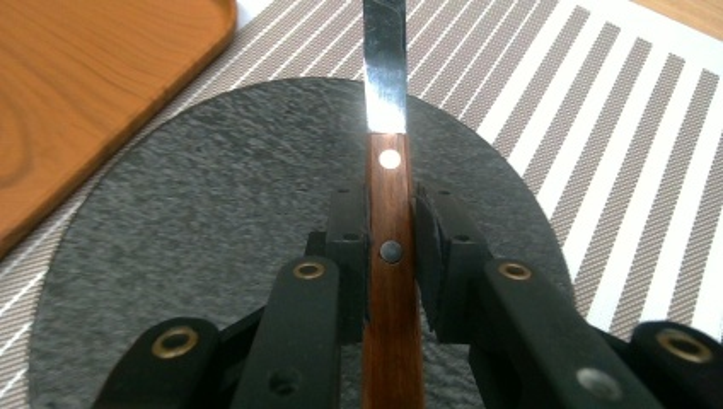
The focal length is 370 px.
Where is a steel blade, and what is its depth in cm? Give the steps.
Position in the image: (384, 103)
Edge pixels: (365, 66), (406, 66)
Size in pixels = 406 − 365 = 41 px
Real size ≈ 1.3 cm
Depth = focal length × real size / size in pixels = 370 × 1.3 / 41 = 11.7 cm
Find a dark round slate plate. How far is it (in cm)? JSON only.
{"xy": [202, 212], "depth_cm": 16.5}
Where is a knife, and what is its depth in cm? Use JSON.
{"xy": [393, 385], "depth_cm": 8.6}
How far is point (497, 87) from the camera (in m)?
0.221
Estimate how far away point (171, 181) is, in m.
0.165
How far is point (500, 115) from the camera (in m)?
0.214
